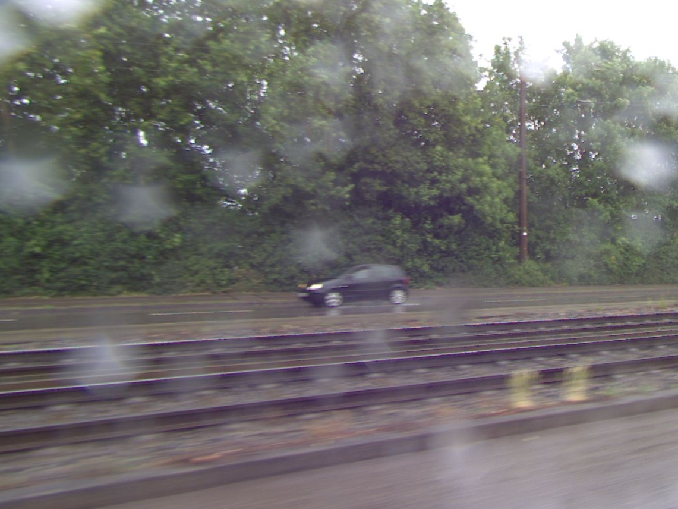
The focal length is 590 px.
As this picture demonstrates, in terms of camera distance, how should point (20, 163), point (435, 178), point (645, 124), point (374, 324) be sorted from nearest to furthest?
point (374, 324) < point (20, 163) < point (435, 178) < point (645, 124)

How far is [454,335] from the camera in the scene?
384 inches

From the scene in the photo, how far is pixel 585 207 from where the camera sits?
34621mm

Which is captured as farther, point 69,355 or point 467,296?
point 467,296

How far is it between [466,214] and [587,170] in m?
11.0

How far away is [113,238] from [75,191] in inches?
81.4

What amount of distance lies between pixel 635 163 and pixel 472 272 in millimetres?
12504

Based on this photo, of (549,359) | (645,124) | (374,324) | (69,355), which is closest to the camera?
(549,359)

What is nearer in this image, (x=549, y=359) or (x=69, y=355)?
(x=549, y=359)

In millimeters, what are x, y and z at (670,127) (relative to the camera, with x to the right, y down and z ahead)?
(21819, -8059, 35773)

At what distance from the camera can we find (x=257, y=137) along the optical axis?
27.6m

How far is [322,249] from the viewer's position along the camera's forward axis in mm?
26163

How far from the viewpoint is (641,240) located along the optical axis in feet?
112

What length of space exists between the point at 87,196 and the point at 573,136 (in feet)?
107

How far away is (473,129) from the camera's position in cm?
2979

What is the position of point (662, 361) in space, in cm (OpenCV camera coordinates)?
(437, 140, 740)

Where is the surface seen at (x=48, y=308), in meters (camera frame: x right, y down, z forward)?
(-8.89, 1.62, 19.83)

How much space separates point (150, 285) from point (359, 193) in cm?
984

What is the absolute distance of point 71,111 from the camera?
21.5 metres

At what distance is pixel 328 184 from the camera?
2656 centimetres

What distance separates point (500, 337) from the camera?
9.09 metres

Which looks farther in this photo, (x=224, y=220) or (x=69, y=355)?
(x=224, y=220)

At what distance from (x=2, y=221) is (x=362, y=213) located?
1397 centimetres
